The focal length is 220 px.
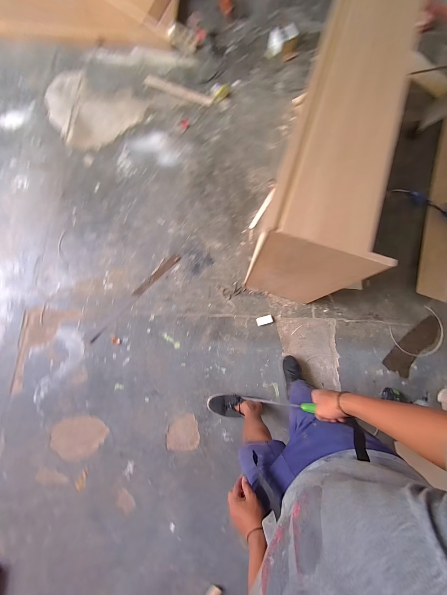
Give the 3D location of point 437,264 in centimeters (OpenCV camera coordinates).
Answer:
(134.7, -20.6, 142.5)

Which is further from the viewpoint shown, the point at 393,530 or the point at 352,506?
the point at 352,506

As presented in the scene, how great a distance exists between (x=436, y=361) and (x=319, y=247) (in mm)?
1241

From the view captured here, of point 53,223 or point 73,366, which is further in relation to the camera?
point 53,223

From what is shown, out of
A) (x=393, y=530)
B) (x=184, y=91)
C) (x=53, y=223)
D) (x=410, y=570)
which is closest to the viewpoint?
(x=410, y=570)

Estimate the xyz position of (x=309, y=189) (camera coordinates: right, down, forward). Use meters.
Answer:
(0.266, -0.335, 0.694)

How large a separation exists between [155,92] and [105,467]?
2.433 m

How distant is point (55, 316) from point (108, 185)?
88.8 cm

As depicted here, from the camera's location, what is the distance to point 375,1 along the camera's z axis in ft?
2.793

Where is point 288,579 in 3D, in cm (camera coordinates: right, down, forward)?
(5.8, 25.7, 20.6)

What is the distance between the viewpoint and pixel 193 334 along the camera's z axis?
4.197 feet

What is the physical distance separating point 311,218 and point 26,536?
187.3cm

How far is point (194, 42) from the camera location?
170.2 cm

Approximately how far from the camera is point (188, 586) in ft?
3.434

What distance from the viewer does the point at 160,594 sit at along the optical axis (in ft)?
3.413

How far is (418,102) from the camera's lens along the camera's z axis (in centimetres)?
161.6

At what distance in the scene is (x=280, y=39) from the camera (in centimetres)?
170.6

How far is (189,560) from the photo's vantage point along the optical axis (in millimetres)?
1079

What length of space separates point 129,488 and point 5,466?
0.637 meters

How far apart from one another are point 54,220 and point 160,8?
1.820 metres

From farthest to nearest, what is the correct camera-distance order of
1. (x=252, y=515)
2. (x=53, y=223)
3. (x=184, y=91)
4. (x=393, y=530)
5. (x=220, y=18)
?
(x=220, y=18)
(x=184, y=91)
(x=53, y=223)
(x=252, y=515)
(x=393, y=530)

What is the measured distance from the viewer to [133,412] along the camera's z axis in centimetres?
117.9

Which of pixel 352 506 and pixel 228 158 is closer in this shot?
pixel 352 506
